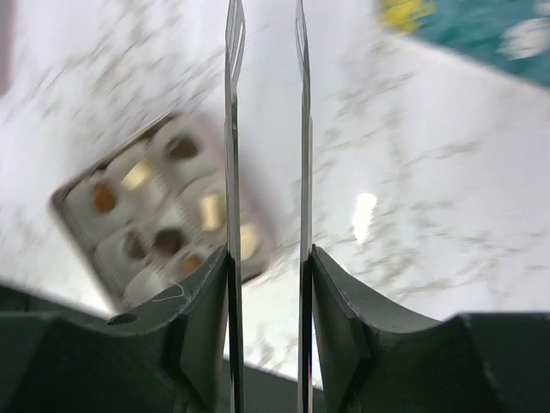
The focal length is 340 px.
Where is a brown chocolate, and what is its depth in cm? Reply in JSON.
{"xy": [104, 197], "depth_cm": 37.3}
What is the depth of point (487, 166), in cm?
32.5
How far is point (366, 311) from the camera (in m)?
0.079
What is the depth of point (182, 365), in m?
0.068
